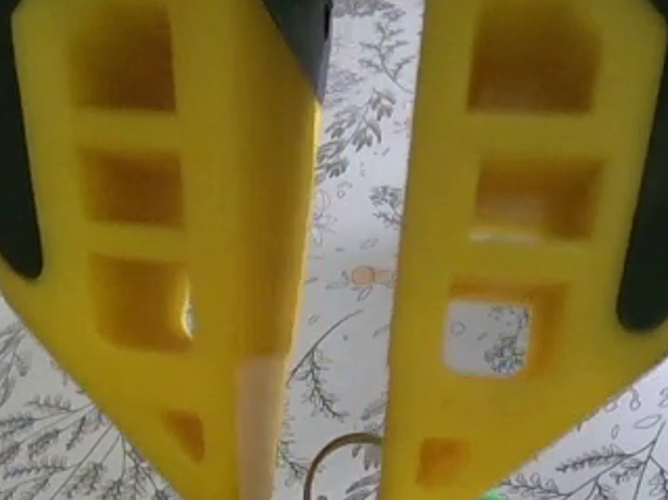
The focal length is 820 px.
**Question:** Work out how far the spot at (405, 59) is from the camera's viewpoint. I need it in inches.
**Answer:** About 21.8 inches.

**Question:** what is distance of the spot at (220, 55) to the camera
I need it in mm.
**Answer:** I'd estimate 74 millimeters.

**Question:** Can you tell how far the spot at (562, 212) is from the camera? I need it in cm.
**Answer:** About 7.7 centimeters.

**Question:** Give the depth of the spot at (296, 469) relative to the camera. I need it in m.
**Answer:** 0.302 meters or so.

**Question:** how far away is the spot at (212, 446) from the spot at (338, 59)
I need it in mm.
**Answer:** Somewhere around 506 millimeters.

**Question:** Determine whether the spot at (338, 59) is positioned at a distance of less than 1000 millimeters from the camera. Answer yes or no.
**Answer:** yes

